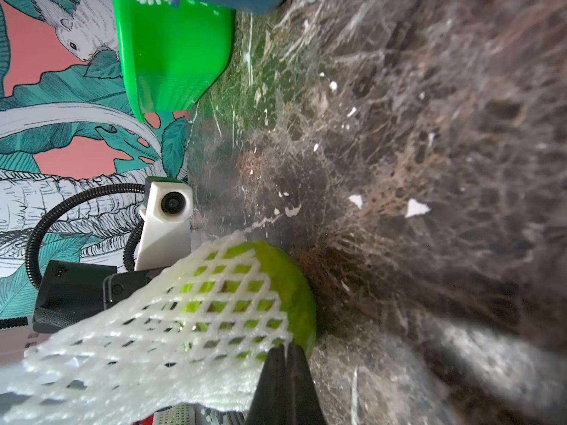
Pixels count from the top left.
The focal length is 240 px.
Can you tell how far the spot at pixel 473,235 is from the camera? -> 6.9 centimeters
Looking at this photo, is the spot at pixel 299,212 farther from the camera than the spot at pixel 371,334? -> yes
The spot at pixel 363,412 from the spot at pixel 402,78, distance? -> 13.5 centimeters
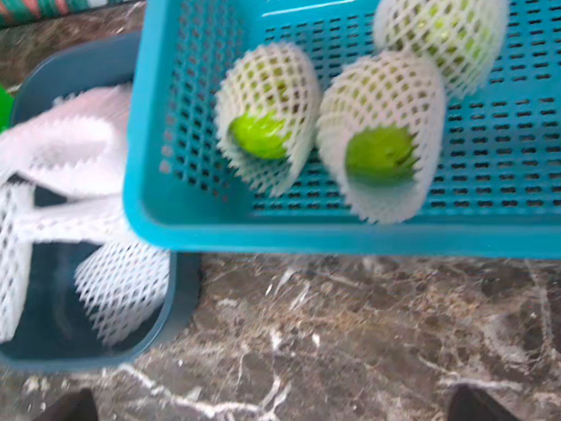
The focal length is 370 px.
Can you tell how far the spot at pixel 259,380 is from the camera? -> 27.4 centimeters
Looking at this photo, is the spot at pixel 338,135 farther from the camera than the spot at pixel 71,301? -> no
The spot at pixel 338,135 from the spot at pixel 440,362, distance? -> 15.8 centimeters
